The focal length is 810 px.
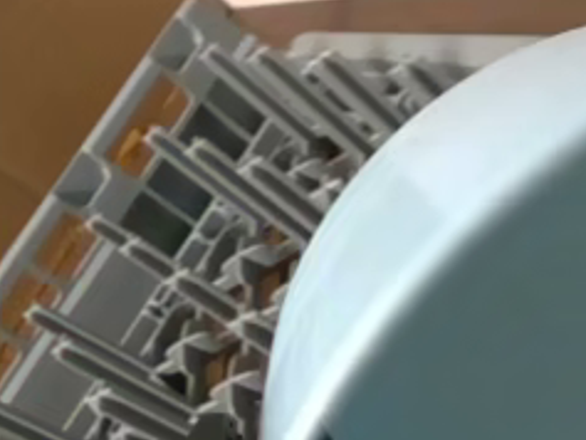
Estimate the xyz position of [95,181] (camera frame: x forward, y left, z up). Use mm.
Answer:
(441, 111, 22)

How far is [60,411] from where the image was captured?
0.45m

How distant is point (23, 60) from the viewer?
0.59 metres

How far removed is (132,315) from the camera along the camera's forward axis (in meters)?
0.47

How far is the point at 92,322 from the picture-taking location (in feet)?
1.48

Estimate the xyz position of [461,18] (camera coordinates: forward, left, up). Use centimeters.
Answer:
(43.4, -9.0, 10.9)

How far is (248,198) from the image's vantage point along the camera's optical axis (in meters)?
0.41

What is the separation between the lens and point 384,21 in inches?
19.14

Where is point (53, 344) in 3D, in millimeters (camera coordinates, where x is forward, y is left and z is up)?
(436, 132, -68)

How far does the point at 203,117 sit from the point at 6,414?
19.5cm

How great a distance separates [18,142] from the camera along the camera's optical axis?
0.60 meters

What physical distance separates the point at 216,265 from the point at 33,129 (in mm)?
241

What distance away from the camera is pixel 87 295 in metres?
0.45

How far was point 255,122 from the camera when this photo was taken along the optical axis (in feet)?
1.55

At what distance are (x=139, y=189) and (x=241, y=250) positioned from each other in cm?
7.7
